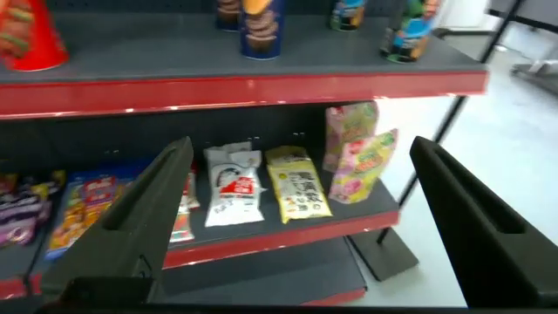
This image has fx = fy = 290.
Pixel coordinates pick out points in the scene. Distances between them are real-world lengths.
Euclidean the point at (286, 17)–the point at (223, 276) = 37 inches
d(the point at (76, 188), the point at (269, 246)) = 20 inches
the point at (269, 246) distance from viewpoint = 29 inches
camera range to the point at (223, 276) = 44 inches
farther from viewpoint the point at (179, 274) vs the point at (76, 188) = the point at (179, 274)
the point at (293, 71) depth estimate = 16 inches
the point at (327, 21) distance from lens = 25 inches
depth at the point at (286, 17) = 25 inches
